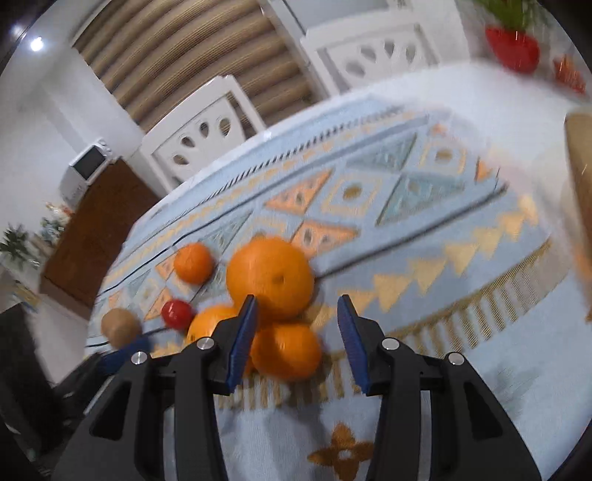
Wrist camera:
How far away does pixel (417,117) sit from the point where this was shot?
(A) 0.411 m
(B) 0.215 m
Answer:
B
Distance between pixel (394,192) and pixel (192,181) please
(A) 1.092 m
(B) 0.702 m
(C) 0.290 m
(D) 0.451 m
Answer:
D
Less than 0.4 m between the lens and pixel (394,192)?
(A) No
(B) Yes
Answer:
B
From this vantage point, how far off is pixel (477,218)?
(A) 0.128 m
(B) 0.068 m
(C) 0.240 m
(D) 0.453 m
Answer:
A
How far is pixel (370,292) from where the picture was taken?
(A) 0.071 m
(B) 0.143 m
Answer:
B
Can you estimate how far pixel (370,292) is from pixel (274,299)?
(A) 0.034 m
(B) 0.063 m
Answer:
B
